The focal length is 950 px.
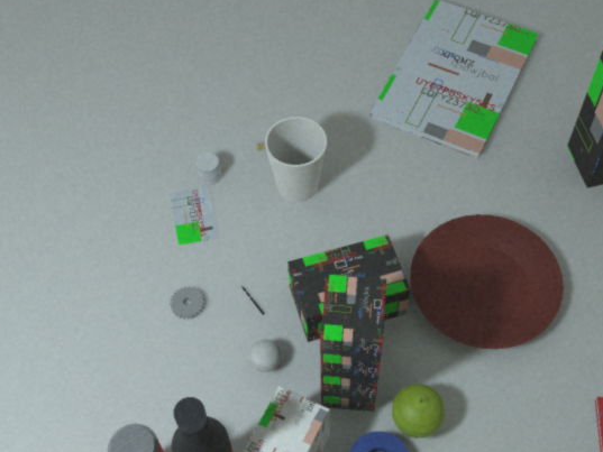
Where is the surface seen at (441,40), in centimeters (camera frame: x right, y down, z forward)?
(21.1, -27.8, 142.0)

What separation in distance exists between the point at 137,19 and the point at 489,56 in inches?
21.29

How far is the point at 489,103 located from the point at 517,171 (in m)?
0.114

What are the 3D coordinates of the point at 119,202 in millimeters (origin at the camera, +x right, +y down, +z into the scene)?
(-248, -32, 1298)

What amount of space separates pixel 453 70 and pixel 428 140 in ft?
0.416

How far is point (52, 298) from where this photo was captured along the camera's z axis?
1223 millimetres

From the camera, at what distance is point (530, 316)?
3.878ft

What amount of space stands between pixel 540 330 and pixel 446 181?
256 mm

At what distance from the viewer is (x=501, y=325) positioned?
46.49 inches

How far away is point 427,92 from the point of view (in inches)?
53.92

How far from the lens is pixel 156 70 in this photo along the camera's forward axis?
1.420 m

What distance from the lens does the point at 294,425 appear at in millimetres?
1031

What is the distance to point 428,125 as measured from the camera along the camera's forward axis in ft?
4.393

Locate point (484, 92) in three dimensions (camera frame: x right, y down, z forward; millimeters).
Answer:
(265, -194, 1367)

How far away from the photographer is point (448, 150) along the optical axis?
1331 mm

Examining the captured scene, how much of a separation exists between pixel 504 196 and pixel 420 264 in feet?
0.551

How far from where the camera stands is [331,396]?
1103 millimetres
